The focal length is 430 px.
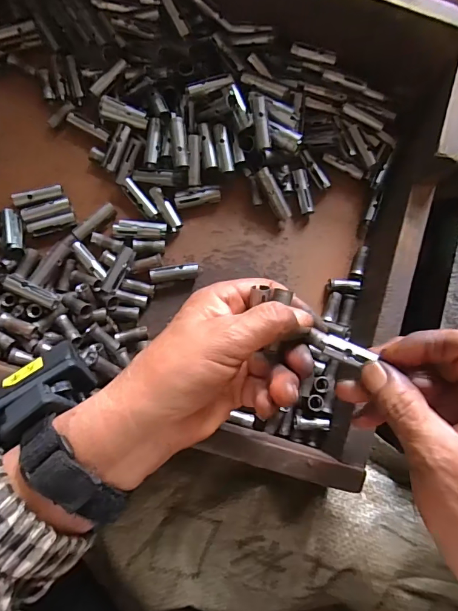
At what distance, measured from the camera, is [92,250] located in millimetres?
331

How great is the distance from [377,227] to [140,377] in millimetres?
236

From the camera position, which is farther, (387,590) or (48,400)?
(387,590)

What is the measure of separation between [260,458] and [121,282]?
161 millimetres

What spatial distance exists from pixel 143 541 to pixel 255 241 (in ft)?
0.793

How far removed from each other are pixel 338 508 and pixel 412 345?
162 millimetres

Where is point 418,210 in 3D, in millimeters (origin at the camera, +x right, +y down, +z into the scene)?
(135, -68, 307)

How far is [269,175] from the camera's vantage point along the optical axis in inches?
13.28

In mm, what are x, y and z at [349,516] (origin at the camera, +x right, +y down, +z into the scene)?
(88, 155, 316)

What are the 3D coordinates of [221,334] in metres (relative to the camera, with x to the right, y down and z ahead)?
(-0.004, 0.015, 0.219)

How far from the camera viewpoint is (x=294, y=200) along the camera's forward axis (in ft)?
1.162

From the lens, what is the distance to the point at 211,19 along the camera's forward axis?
0.333 meters

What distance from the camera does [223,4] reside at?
612mm

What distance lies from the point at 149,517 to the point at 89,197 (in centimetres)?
25.2

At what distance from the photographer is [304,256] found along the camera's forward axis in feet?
1.166

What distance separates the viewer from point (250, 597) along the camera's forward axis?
0.327 metres

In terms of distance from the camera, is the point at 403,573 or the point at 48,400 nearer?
the point at 48,400

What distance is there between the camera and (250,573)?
31.9cm

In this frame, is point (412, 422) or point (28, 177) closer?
point (412, 422)

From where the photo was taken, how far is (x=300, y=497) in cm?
32.7

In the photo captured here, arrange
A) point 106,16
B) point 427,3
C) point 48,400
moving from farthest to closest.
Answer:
1. point 106,16
2. point 427,3
3. point 48,400

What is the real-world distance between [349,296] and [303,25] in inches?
18.87

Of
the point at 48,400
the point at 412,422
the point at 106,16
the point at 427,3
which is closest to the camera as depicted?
the point at 412,422
